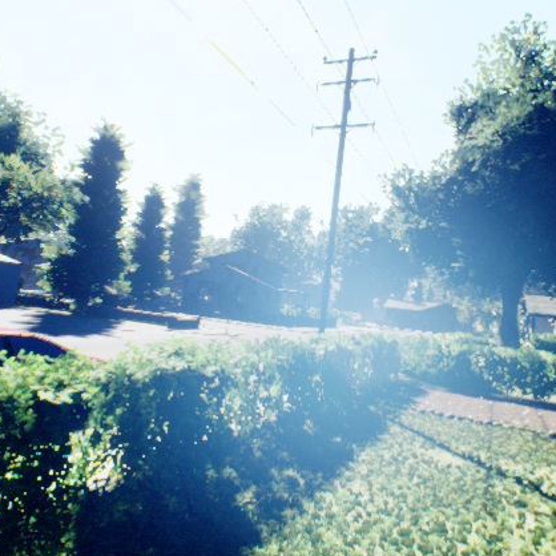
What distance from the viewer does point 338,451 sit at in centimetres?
800

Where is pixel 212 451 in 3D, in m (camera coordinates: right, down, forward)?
(-0.86, 2.35, 6.18)

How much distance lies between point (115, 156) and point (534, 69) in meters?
32.3

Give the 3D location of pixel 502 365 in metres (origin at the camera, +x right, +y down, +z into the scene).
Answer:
(8.68, 3.33, 15.85)

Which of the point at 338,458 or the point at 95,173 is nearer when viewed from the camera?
the point at 338,458

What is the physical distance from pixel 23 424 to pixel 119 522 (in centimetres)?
169

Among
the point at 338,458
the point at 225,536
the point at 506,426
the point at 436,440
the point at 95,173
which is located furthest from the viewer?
the point at 95,173

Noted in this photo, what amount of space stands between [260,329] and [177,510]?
3495 centimetres

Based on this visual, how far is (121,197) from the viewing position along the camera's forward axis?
37.4 m

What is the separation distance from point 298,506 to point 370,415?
5506 mm

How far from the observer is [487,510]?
6.09 metres

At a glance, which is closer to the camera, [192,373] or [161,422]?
[161,422]

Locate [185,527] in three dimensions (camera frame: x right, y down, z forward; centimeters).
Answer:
(-98, 273, 508)

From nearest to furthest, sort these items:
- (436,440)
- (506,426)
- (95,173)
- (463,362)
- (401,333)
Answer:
(436,440)
(506,426)
(463,362)
(95,173)
(401,333)

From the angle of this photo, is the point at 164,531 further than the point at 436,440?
No

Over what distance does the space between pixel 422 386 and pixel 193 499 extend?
12594mm

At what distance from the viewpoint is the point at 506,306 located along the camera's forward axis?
111ft

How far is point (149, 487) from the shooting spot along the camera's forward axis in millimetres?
6002

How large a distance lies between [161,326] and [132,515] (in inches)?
1107

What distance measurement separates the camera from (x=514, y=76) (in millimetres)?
25649

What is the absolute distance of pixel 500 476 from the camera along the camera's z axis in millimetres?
7255

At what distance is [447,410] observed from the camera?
41.0 feet

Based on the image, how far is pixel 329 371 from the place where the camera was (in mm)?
10203
